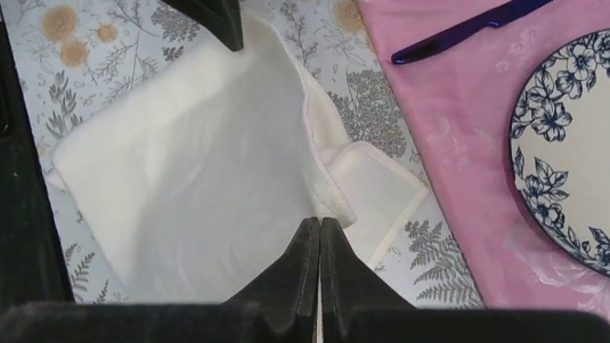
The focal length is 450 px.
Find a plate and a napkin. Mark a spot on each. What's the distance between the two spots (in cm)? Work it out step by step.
Plate: pixel (600, 124), depth: about 37.6 cm
Napkin: pixel (194, 178), depth: about 35.7 cm
Gap in the image plane: about 34.0 cm
Depth gap = 37.6 - 35.7 = 1.9 cm
Total distance = sqrt(gap in the image plane^2 + depth gap^2) = sqrt(34.0^2 + 1.9^2) = 34.1 cm
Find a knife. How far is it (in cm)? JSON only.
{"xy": [496, 18], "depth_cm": 40.9}
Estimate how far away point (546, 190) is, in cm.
36.8
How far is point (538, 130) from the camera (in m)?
0.379
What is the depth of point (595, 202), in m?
0.364
